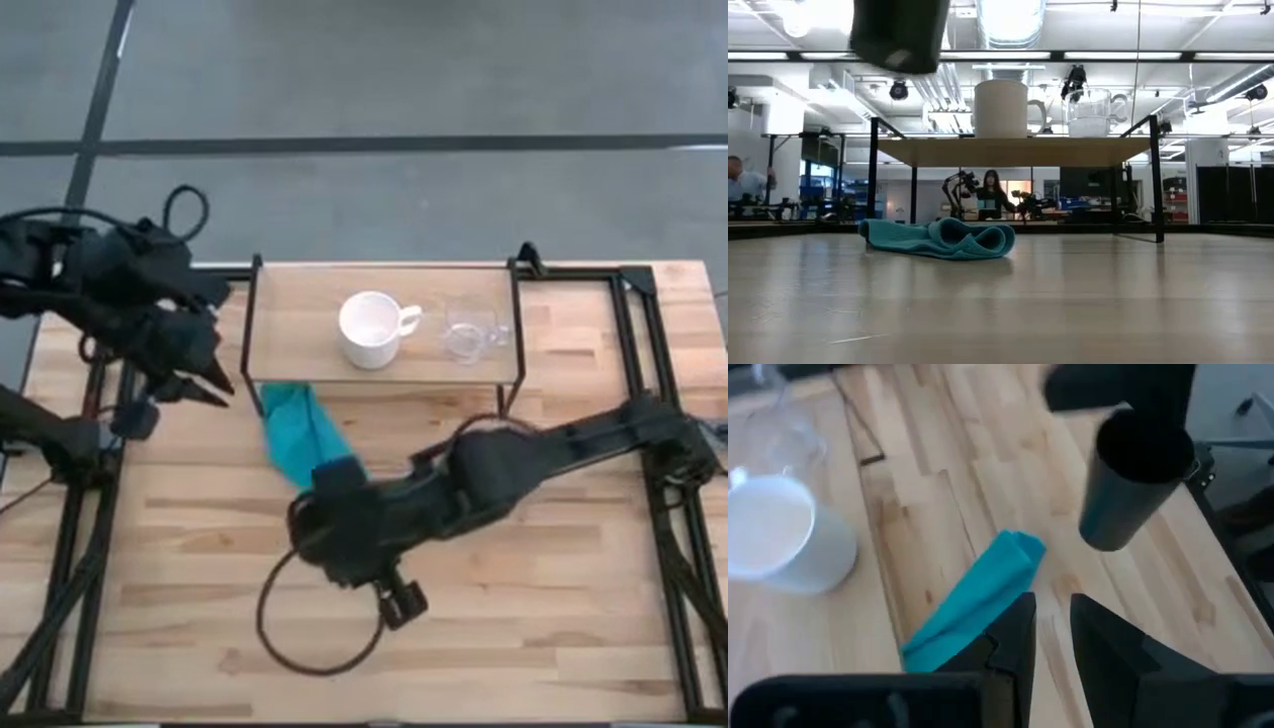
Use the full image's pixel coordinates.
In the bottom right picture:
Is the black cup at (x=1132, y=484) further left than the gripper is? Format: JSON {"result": false}
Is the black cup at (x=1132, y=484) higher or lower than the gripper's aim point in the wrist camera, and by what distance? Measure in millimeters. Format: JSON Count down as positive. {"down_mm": -18}
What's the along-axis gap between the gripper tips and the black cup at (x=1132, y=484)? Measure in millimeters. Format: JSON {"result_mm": 142}
